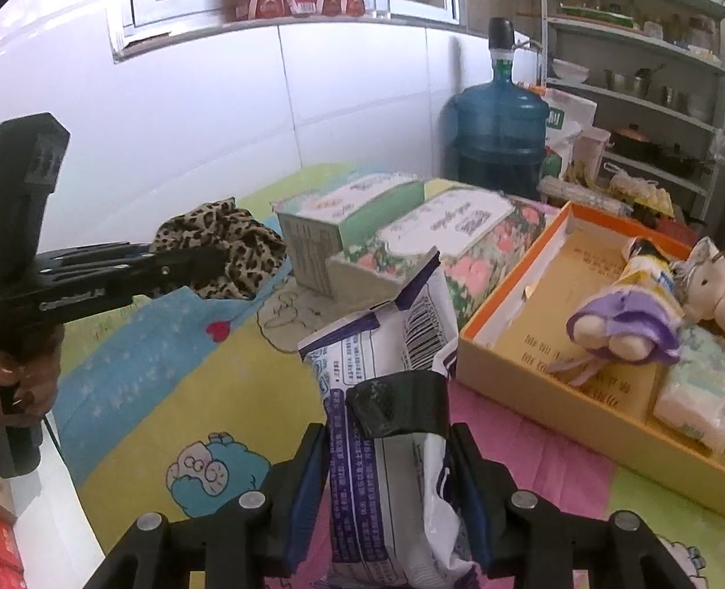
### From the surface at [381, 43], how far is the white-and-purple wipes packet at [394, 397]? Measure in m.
0.765 meters

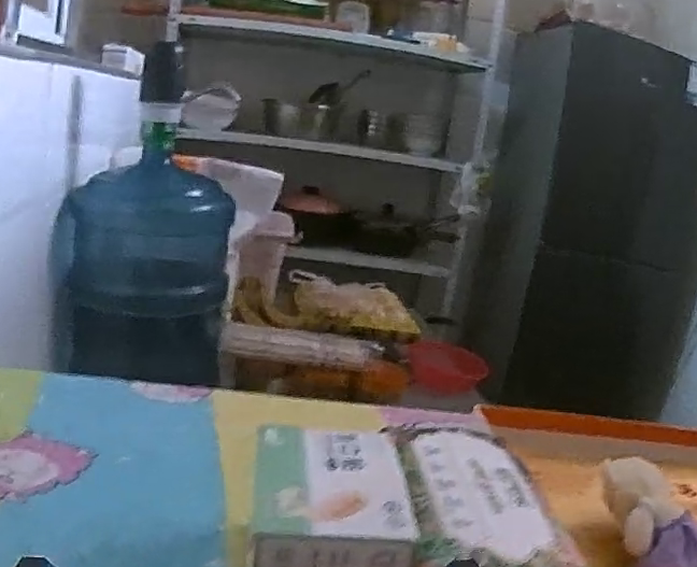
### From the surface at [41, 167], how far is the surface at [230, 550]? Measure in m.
0.680 meters

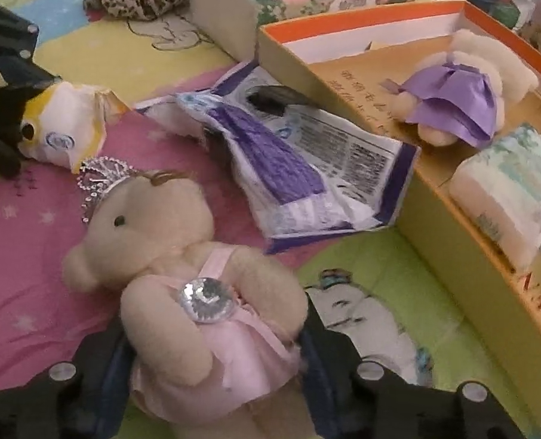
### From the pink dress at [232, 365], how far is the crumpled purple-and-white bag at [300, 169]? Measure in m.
0.065 meters

